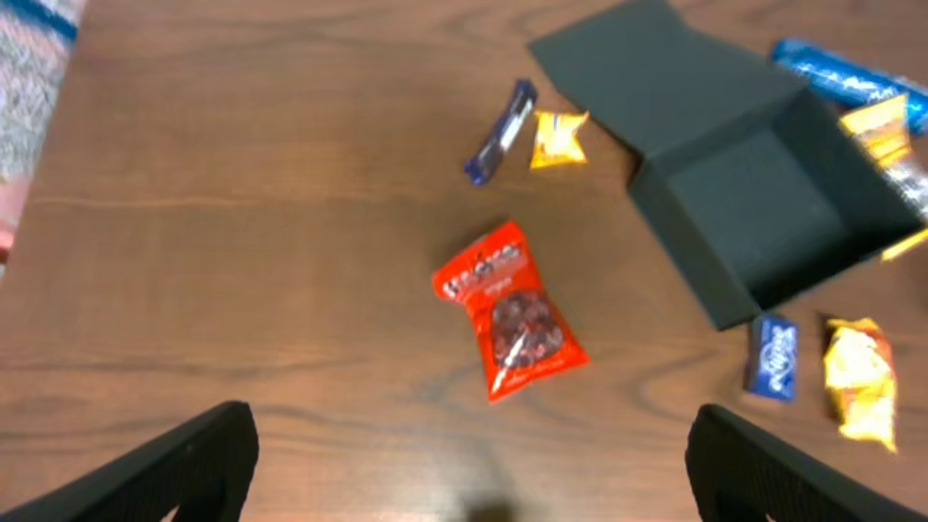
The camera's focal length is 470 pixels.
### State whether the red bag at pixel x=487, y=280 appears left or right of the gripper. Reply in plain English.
Easy: right.

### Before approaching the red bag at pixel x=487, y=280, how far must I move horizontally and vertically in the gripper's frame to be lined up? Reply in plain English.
Shift 20 mm right and 157 mm down.

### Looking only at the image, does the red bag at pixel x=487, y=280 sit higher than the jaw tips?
Yes.

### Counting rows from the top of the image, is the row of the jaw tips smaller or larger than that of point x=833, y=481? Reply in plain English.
The row number is smaller for the jaw tips.

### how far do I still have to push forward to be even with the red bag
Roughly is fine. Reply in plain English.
Looks like 353 mm.

